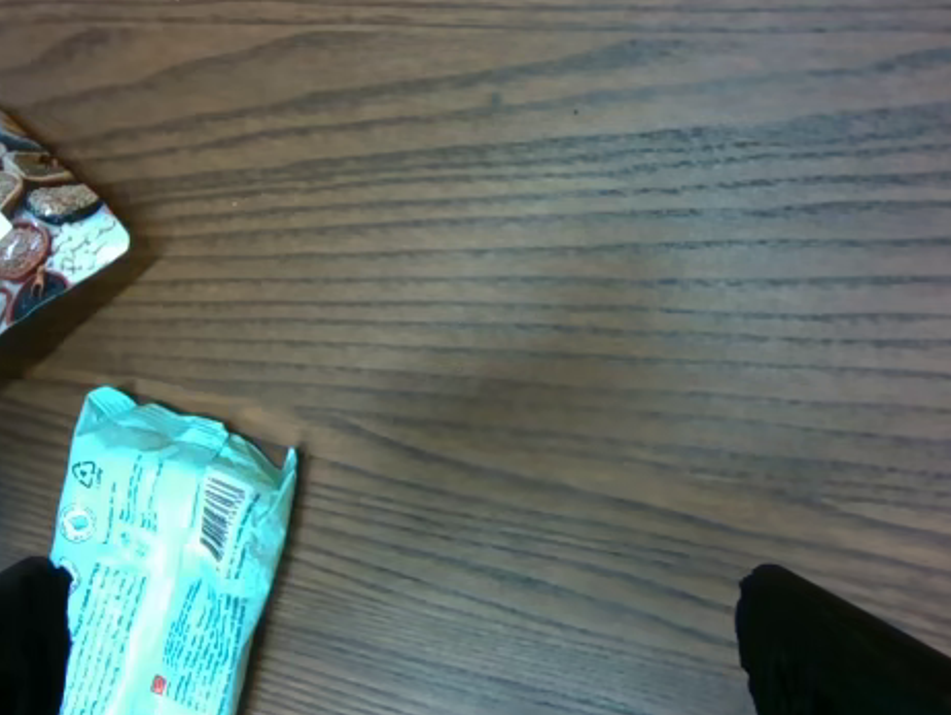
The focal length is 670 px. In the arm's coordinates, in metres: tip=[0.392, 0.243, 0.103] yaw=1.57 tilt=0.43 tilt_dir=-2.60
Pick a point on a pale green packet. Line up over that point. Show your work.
Pale green packet: pixel (171, 518)
Going straight down, the gripper lands at: (505, 445)
Gap right in the image ≈ -0.102 m
Gap up in the image ≈ -0.024 m
Image right, in the arm's axes = (cos(yaw), sin(yaw)) = (cos(1.57), sin(1.57)) = (0.001, 1.000)
Image up, in the arm's axes = (-sin(yaw), cos(yaw)) = (-1.000, 0.001)
Move = gap right × image right + gap up × image up = -0.102 × (0.001, 1.000) + (-0.024) × (-1.000, 0.001) = (0.024, -0.102) m
Target = tip + move = (0.392, 0.243) + (0.024, -0.102) = (0.416, 0.141) m
Distance to move = √(0.024² + (-0.102)²) = 0.105 m
Lined up to begin with (within 0.02 m)? 0.105 ≥ 0.02, so no
